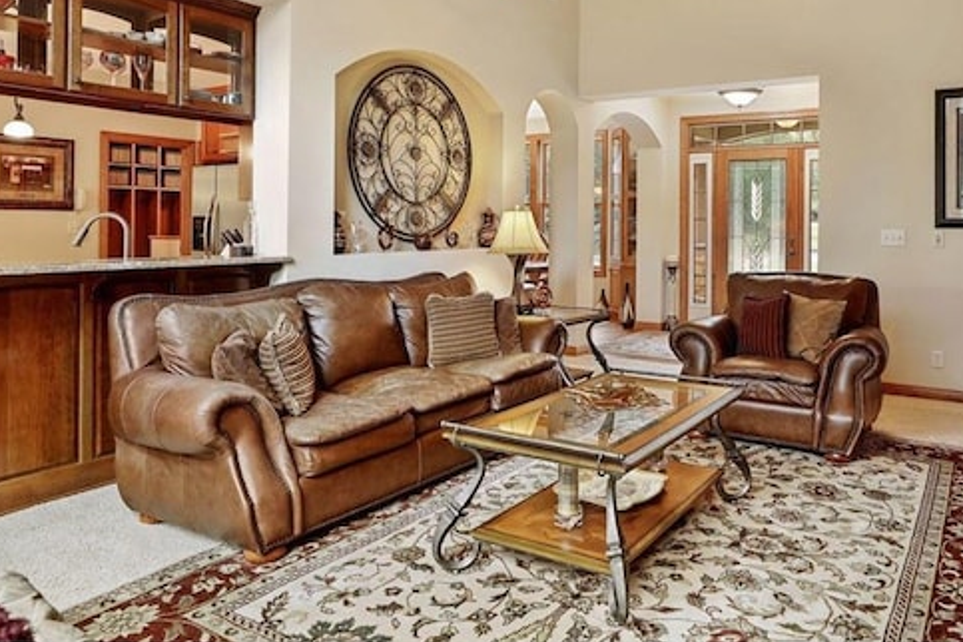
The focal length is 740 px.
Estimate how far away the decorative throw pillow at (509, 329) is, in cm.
452.7
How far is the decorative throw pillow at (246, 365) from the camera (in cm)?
302.1
